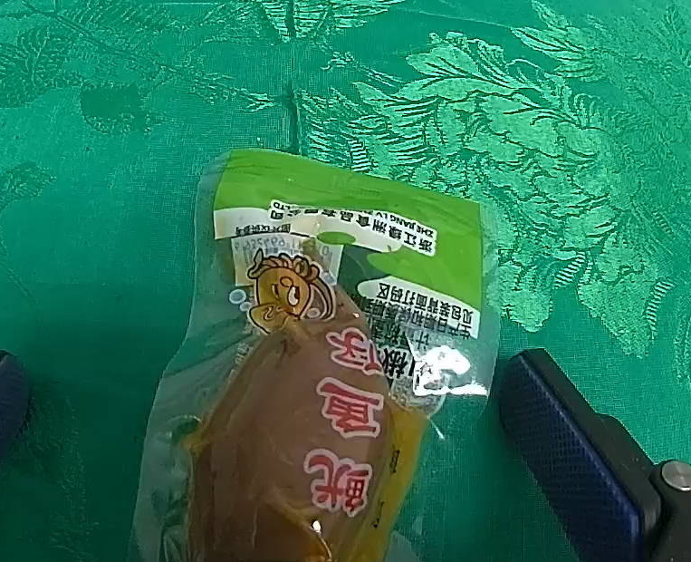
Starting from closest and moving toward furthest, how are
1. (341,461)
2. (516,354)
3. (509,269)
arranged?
(341,461) < (516,354) < (509,269)

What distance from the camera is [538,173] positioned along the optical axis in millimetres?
149

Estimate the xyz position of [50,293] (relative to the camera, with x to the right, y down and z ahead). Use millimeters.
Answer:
(-67, 5, 115)

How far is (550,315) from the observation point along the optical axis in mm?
129

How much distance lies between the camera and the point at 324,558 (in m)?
0.070

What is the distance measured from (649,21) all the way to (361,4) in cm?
13.4

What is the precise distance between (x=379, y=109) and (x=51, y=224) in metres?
0.095

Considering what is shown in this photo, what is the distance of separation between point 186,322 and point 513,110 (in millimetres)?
113

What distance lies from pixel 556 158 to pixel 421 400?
0.087 m

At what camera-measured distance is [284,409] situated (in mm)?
79

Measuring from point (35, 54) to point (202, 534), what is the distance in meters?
0.156

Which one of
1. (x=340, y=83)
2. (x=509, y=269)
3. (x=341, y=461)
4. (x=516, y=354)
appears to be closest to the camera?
(x=341, y=461)

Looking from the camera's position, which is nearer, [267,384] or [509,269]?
[267,384]

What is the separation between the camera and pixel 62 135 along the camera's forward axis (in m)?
0.136

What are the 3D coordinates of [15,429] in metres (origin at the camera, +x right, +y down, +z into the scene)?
(-0.064, 0.032, 0.095)

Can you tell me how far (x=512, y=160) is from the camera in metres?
0.150

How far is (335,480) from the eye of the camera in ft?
0.246

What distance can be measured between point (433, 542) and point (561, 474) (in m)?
0.030

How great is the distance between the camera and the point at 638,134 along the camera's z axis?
6.42 inches

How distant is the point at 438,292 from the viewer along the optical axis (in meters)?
0.114

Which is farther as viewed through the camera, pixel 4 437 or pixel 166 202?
pixel 166 202

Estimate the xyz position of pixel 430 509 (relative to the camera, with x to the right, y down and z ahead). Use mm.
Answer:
(18, 46, 105)
